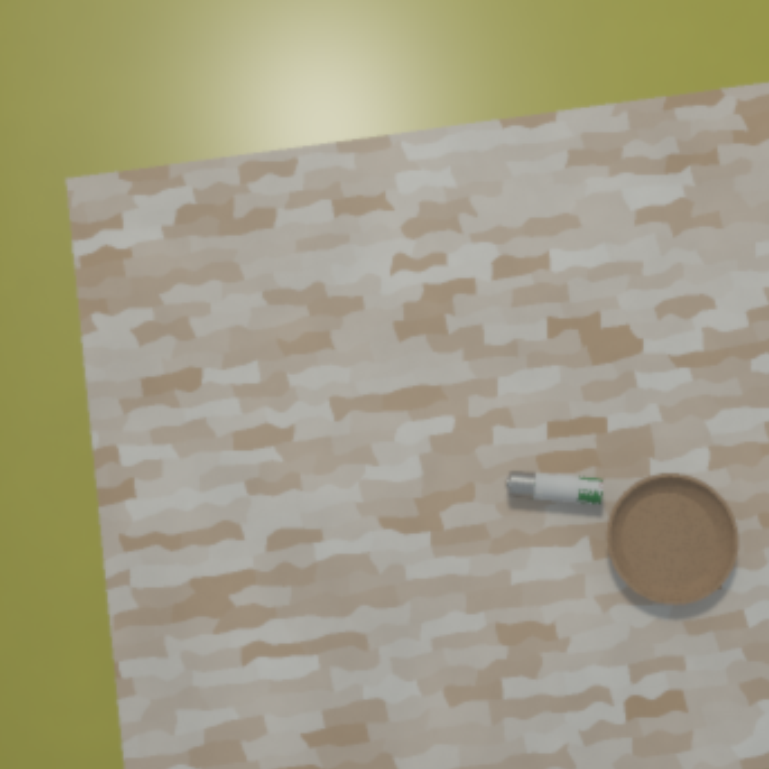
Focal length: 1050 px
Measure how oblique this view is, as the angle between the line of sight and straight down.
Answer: 14°.
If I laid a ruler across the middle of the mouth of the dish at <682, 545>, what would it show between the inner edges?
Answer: 66 mm.
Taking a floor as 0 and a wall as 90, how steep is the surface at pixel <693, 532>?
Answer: 0°.
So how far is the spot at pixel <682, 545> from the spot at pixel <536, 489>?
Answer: 85 mm.
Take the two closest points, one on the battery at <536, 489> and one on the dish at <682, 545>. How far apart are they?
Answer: 7 mm.
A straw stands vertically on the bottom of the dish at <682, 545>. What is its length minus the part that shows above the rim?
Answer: 9 mm.
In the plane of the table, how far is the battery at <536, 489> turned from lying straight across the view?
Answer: 6°.
